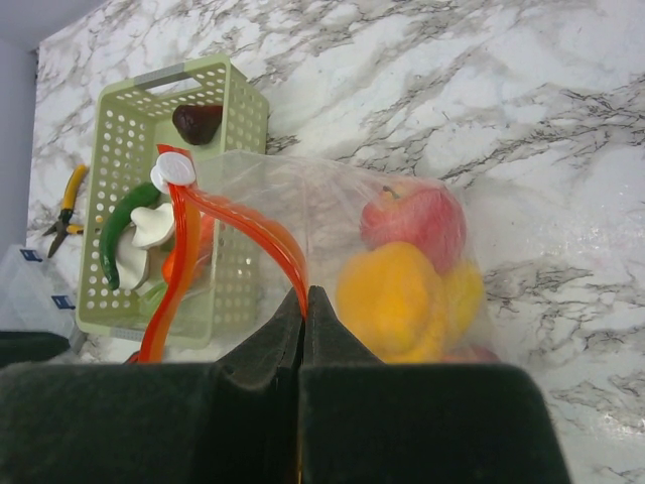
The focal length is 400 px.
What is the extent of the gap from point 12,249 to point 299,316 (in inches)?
27.11

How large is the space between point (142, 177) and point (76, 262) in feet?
0.640

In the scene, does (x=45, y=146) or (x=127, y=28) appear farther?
(x=45, y=146)

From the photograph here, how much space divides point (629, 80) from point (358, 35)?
25.5 cm

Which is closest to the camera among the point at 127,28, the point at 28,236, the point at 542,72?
the point at 542,72

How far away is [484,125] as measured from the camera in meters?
0.357

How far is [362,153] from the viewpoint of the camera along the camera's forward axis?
0.409m

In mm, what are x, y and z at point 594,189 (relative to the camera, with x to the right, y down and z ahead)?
(216, -44, 314)

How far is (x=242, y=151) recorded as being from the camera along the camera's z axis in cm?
42.0

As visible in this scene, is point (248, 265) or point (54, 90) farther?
point (54, 90)

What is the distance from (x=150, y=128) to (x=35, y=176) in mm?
304

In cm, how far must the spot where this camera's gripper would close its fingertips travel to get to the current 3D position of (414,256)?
12.1

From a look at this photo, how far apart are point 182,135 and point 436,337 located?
15.39 inches

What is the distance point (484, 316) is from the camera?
1.099 ft

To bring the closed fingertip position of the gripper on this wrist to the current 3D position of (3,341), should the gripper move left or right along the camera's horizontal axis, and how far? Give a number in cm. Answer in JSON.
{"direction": "left", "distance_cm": 12.2}

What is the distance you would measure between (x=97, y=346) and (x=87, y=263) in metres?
0.164

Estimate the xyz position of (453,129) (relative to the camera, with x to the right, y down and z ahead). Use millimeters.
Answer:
(120, -107, 370)

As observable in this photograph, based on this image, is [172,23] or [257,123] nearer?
[257,123]

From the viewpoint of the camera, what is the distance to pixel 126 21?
24.37 inches

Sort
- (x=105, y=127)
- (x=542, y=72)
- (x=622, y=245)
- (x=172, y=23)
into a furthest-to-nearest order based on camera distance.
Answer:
(x=172, y=23) > (x=105, y=127) > (x=542, y=72) > (x=622, y=245)

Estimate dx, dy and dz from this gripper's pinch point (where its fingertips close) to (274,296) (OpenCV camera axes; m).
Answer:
(-0.049, 0.038, 0.287)

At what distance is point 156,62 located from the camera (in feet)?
1.880

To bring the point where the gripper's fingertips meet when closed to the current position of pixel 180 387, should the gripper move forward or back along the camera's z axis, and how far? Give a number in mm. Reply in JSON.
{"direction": "back", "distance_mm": 117}

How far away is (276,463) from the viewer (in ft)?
0.214

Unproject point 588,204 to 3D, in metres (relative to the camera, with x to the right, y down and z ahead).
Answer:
(0.211, -0.032, 0.314)

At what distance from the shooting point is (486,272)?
13.49 inches

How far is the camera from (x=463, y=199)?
1.177ft
